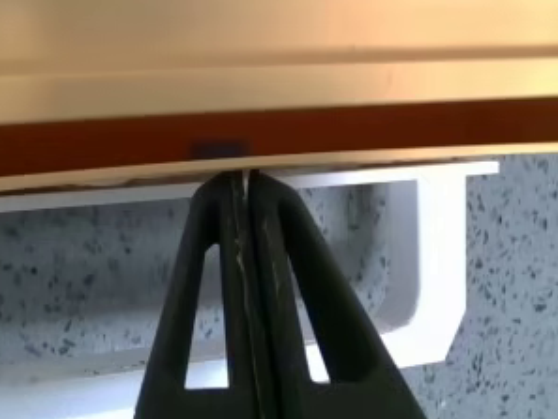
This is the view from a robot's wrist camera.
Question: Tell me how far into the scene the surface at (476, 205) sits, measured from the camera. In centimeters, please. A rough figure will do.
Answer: 23 cm.

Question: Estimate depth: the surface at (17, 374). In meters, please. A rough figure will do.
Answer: Close to 0.14 m.

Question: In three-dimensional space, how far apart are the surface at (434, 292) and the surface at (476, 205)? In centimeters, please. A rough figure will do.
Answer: It comes to 6 cm.

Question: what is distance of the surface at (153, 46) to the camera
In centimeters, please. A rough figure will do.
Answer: 11 cm from the camera.

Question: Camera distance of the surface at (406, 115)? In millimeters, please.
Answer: The depth is 147 mm.

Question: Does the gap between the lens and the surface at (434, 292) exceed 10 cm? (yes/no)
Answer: Yes

